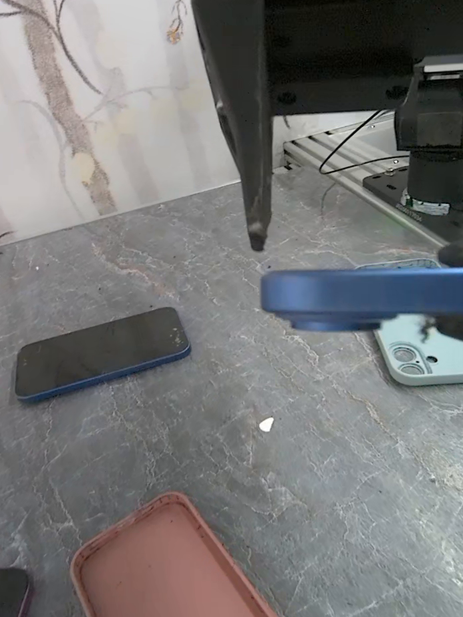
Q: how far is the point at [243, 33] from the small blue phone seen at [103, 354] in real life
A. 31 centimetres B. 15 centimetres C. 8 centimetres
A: A. 31 centimetres
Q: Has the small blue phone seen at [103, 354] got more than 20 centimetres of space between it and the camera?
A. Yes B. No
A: A. Yes
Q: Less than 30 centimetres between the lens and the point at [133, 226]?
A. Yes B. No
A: B. No
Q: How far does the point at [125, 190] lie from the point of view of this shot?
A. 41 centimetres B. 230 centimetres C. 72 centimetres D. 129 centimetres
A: C. 72 centimetres
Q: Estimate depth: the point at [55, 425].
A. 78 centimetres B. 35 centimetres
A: B. 35 centimetres
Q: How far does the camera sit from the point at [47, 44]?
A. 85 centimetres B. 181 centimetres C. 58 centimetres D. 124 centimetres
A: C. 58 centimetres
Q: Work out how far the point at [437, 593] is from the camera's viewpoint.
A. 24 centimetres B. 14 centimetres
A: A. 24 centimetres
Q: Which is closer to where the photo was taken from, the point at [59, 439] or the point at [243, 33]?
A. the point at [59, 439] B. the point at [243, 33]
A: B. the point at [243, 33]
